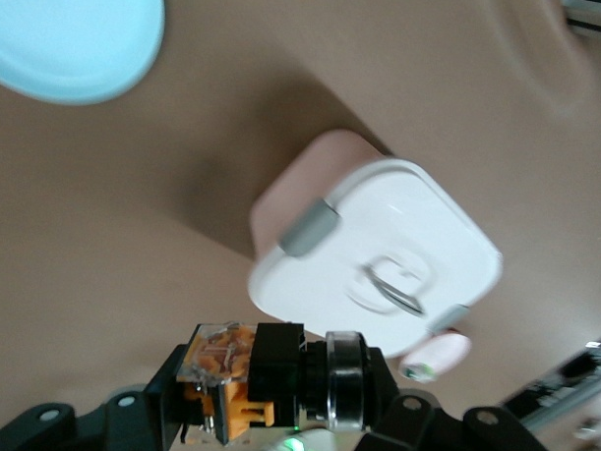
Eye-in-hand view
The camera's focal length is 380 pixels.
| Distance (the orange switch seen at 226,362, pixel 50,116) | 38.1 cm |
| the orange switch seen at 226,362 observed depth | 13.0 cm |
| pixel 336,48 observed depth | 43.1 cm |
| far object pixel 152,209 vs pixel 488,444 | Pixel 152,209 |
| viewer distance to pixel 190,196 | 49.1 cm |
